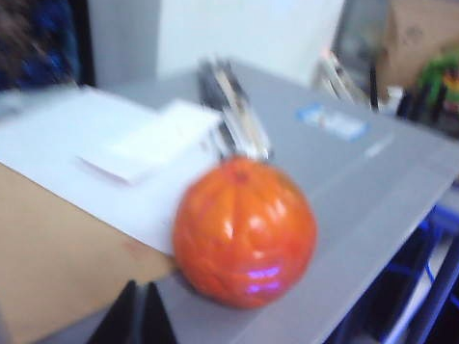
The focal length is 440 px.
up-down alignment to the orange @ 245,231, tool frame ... 6.8 cm down
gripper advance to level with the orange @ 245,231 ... 8.7 cm
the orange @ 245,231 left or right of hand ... right
